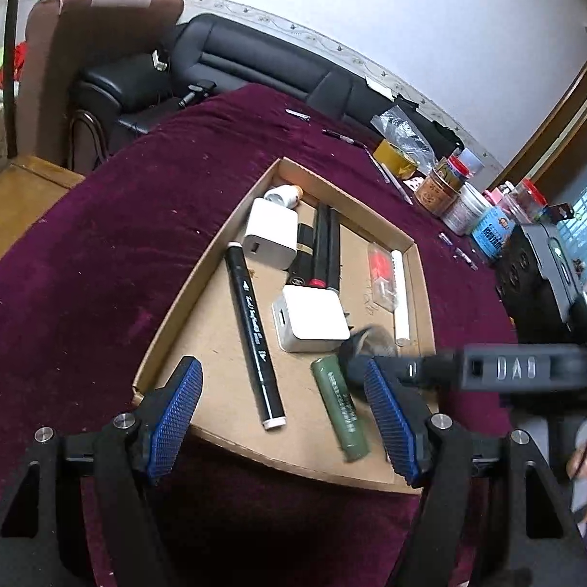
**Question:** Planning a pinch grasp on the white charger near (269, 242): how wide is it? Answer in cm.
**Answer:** 4.5 cm

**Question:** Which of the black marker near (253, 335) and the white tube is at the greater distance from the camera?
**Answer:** The white tube is farther.

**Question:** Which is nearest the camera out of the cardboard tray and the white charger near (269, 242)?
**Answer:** That's the cardboard tray.

